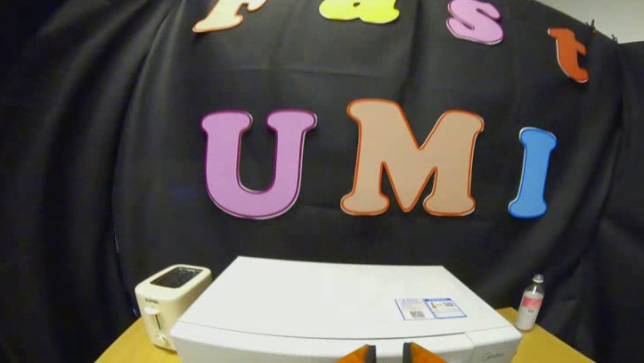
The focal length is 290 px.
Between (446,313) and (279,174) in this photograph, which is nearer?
(446,313)

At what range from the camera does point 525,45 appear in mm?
640

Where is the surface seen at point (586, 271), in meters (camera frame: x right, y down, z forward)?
(0.915, 0.336, 0.626)

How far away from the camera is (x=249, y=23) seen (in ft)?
2.326

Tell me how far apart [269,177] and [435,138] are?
16.18 inches

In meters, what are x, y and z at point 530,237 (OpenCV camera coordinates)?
(0.594, 0.171, 0.643)

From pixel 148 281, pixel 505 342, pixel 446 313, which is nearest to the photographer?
pixel 505 342

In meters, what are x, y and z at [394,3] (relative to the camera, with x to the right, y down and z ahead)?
(0.168, -0.620, 0.682)

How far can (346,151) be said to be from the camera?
26.03 inches

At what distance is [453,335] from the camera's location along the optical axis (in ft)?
0.780

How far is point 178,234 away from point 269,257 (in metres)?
0.272

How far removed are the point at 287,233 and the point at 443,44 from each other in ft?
2.317

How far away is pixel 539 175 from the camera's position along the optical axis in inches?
24.71

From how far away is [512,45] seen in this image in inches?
25.47

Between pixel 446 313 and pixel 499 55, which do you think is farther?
pixel 499 55

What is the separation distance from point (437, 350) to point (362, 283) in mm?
190

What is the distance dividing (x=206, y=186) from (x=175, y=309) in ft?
1.144

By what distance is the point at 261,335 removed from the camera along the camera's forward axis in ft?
0.804

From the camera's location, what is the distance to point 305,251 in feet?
2.193

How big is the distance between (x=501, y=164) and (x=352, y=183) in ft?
1.316

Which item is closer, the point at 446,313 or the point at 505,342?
the point at 505,342

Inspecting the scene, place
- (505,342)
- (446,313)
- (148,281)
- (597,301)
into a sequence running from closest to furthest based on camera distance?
(505,342), (446,313), (148,281), (597,301)

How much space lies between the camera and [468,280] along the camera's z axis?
660 millimetres
